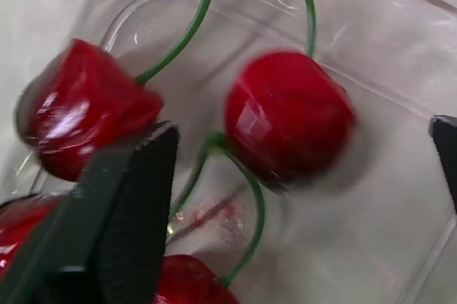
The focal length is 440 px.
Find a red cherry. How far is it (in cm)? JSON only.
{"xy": [84, 103], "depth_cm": 9.3}
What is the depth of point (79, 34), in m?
0.124
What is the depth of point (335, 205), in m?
0.117
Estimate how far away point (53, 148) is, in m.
0.097
